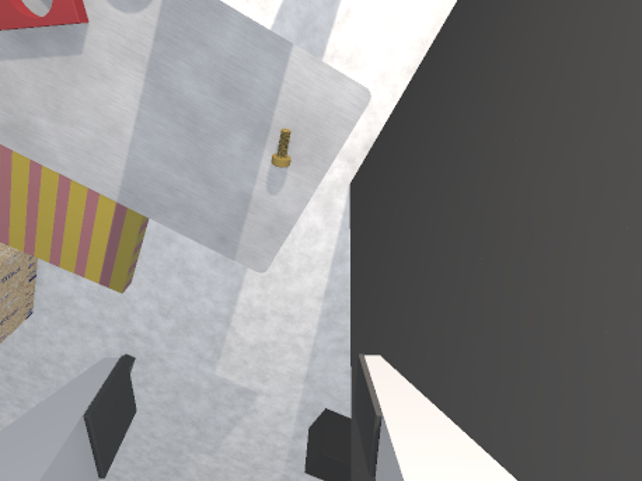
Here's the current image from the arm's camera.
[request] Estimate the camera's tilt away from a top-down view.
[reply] Approximately 30 deg.
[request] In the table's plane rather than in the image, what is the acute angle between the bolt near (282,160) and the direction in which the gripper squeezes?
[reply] Approximately 80 deg.
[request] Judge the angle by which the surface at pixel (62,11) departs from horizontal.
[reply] Approximately 0 deg.
